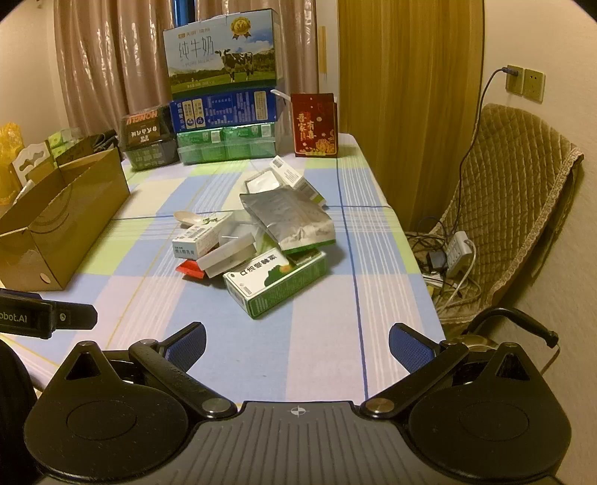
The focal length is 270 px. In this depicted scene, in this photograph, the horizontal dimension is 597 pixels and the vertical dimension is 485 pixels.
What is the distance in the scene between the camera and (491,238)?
0.666 m

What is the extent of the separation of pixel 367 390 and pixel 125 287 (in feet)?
1.148

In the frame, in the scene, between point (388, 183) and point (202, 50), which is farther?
point (388, 183)

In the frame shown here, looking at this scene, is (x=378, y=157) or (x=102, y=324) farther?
(x=378, y=157)

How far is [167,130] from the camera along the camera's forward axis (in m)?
0.651

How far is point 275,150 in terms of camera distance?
2.199ft

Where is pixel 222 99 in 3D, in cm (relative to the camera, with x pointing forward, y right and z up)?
(58.5, -18.5, 38.8)

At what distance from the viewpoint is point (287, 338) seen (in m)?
0.288

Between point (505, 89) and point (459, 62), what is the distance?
0.594 ft

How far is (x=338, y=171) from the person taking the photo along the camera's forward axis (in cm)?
60.0

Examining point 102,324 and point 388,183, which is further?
point 388,183

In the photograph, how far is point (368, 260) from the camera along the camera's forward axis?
375 millimetres

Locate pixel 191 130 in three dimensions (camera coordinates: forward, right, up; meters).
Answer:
(0.640, -0.279, 0.335)

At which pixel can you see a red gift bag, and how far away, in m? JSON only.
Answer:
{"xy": [315, 127], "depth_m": 0.607}

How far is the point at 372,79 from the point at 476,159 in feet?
1.351

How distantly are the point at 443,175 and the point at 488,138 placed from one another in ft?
0.917

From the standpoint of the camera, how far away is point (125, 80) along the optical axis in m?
1.257

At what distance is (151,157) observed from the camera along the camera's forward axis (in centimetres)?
68.7
